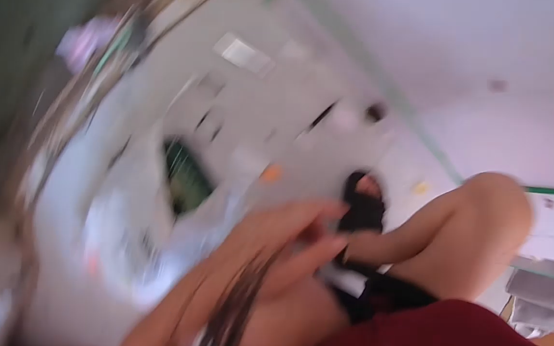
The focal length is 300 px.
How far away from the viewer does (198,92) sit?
1.896 feet

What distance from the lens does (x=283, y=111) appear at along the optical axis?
62.9 cm

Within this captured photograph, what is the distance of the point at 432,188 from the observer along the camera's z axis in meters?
0.757

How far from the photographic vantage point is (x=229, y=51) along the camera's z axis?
0.572m

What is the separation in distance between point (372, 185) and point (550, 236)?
0.673 meters

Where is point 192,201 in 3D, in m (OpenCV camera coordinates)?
(-0.156, 0.054, 0.529)

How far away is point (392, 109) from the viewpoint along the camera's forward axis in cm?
65.0

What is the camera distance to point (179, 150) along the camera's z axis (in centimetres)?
55.4

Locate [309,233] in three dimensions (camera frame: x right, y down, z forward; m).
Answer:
(0.028, 0.054, 0.260)

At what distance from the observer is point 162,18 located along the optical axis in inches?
21.12

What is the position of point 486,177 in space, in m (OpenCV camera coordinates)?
(0.269, 0.012, 0.316)

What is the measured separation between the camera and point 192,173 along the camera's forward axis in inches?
21.65

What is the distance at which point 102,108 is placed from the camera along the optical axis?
1.683ft

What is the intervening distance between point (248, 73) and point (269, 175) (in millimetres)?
217
